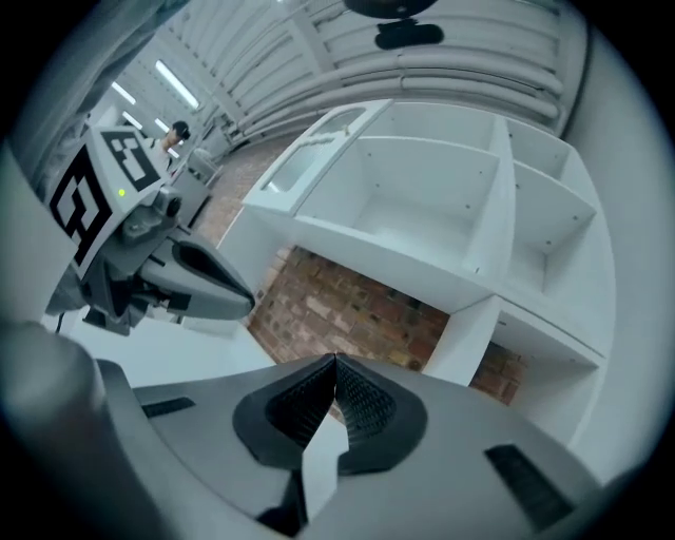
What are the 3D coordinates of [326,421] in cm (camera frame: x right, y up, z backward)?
(-3.2, -41.7, -35.5)

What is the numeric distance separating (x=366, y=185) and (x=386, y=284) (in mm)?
367

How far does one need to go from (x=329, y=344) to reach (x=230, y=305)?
47.7 cm

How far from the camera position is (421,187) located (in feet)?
1.406

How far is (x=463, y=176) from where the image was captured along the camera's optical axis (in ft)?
1.013

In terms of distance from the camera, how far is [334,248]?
39.6cm

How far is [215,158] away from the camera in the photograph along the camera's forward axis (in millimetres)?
2606

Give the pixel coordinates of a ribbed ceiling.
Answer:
(316, 42)

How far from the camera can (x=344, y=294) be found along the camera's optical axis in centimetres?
57.8

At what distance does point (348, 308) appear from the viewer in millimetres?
553

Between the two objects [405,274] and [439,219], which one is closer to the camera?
[405,274]

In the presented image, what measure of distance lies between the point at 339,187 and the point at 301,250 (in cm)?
38.4

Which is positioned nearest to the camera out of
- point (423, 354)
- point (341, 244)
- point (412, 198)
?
point (341, 244)

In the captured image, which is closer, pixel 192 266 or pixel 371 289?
pixel 192 266

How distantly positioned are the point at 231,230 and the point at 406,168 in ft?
1.983

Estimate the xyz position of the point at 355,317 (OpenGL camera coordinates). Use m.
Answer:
(0.062, -0.149, -0.533)

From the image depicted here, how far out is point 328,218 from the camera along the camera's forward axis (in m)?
0.451

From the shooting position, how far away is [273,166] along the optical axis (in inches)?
19.32
